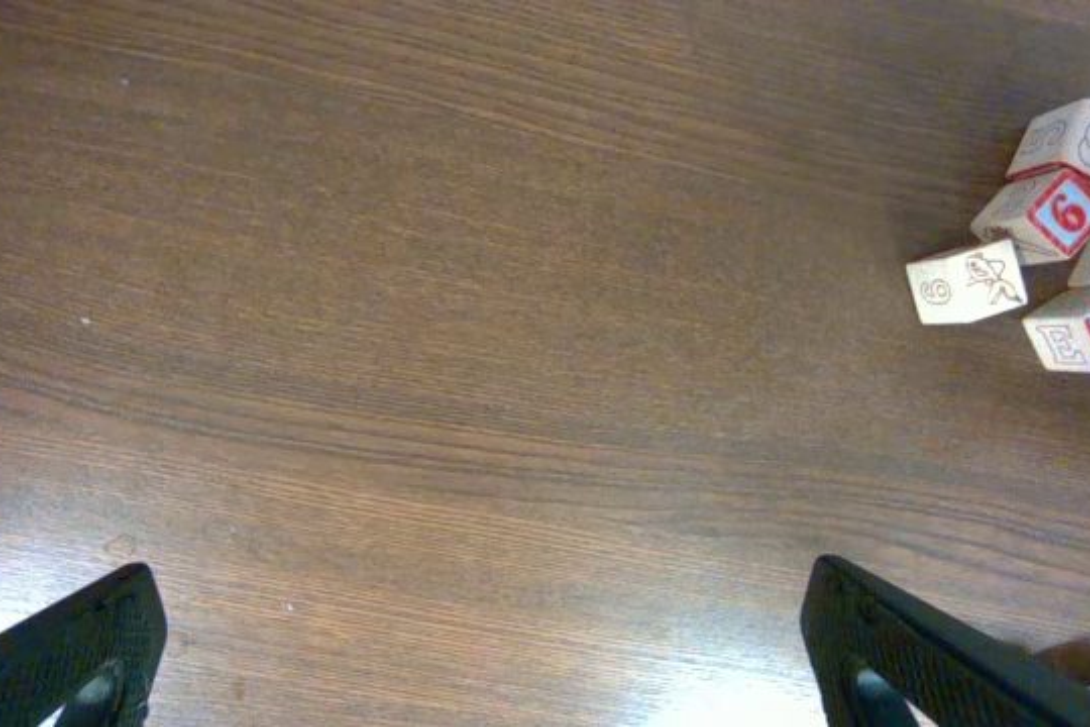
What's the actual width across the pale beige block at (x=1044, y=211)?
Best guess: 1.7 in.
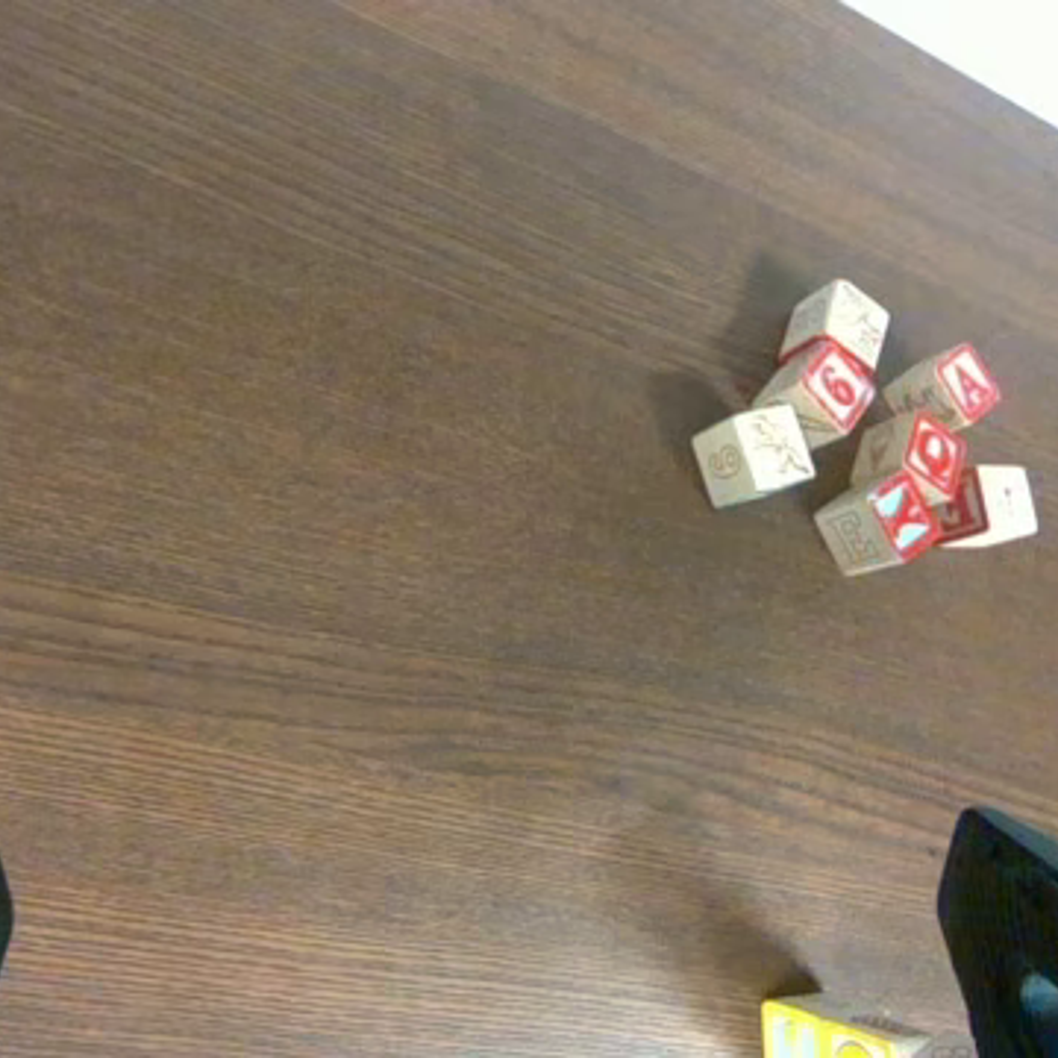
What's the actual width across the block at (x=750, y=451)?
Best guess: 1.5 in.
